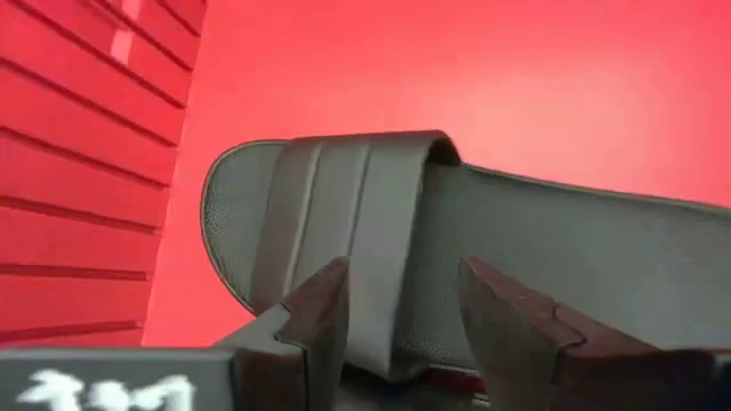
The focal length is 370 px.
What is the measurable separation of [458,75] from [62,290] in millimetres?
253

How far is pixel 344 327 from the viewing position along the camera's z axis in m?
0.090

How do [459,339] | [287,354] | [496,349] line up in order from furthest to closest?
[459,339] → [496,349] → [287,354]

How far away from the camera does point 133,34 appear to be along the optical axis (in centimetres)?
23.0

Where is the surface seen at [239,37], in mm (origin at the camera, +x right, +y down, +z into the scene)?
(-95, -127, 273)

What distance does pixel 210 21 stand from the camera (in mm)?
284

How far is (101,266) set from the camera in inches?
8.57

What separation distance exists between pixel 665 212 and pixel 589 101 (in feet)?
0.223

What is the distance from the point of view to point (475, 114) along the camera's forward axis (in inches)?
8.18

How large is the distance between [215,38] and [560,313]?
0.300m

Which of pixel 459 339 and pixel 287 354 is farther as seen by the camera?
pixel 459 339

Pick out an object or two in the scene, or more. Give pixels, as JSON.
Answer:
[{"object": "black rubber slide", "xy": [377, 240]}]

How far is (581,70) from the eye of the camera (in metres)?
0.196

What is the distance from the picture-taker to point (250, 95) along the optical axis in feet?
0.852

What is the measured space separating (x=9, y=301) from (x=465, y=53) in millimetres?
273

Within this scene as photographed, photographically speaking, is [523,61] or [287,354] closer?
[287,354]

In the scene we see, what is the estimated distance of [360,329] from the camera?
0.141 metres

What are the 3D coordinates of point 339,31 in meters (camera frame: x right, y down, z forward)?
(-0.018, -0.120, 0.249)
